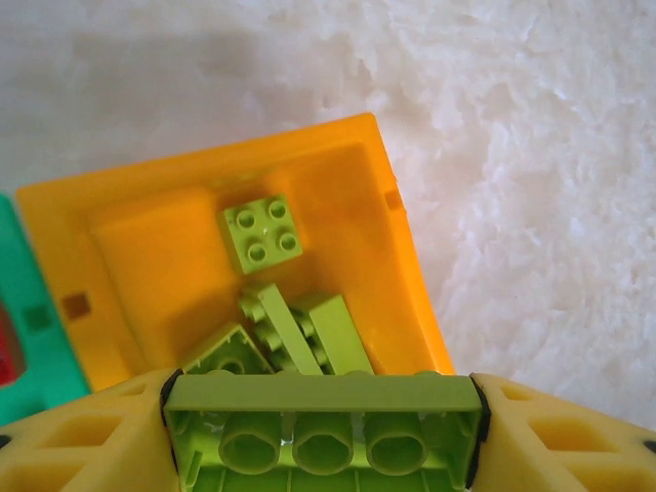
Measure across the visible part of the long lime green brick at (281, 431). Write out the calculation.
Actual span ≈ 6.3 cm
Edges: (169, 431), (477, 431)
Span in the image = 477 − 169 = 308 px
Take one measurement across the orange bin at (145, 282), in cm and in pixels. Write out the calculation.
Actual span ≈ 12.1 cm
Edges: (61, 317), (412, 243)
Span in the image = √((412 − 61)² + (317 − 243)²) = 359 px
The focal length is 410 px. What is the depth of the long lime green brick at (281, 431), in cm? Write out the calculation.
Distance = focal length × actual span / span in the image = 410 × 6.3 / 308 = 8.4 cm
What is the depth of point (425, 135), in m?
0.263
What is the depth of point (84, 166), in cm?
18.1
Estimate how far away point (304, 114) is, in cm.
22.7
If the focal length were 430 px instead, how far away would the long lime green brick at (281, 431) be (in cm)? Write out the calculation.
Distance = focal length × actual span / span in the image = 430 × 6.3 / 308 = 8.8 cm
